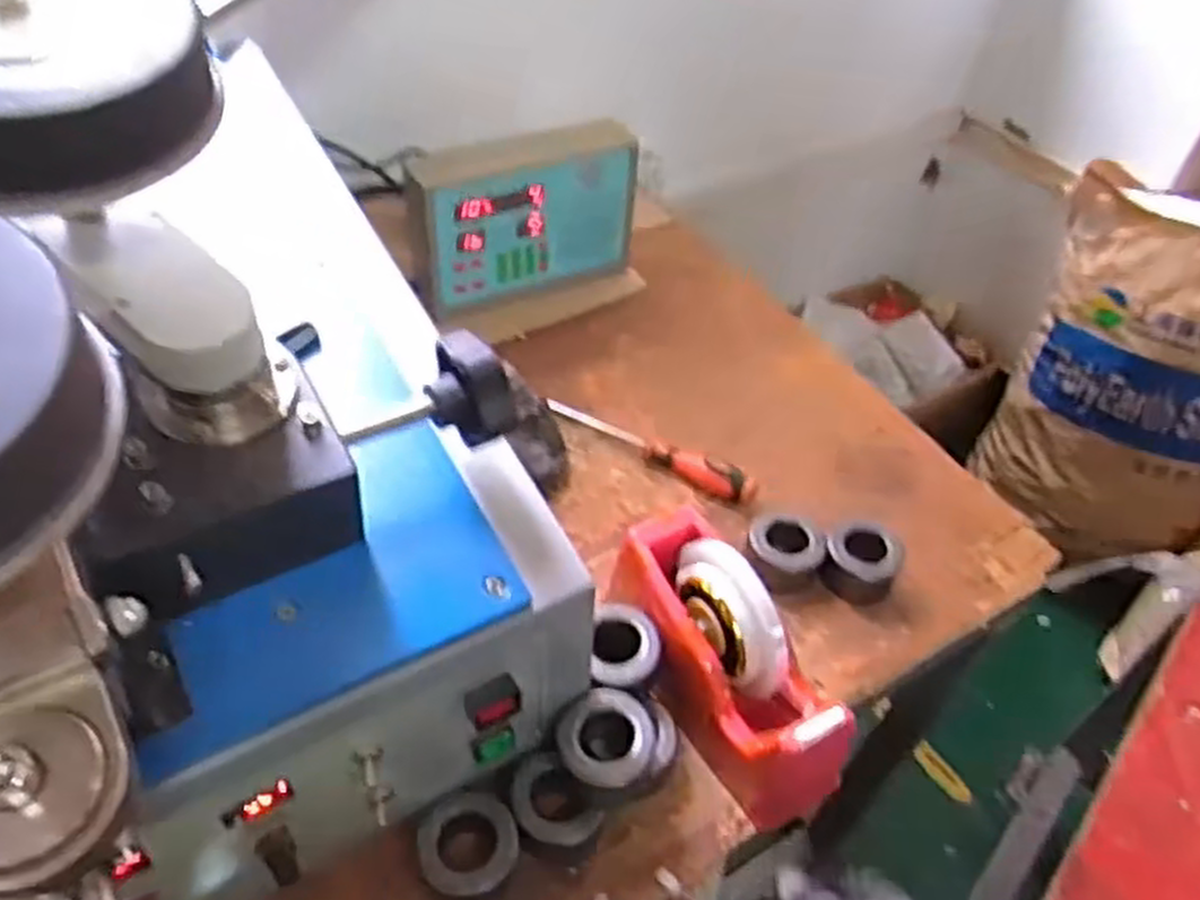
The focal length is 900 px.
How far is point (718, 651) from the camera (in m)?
0.573
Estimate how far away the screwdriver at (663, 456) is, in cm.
79.1
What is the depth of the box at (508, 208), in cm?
90.3
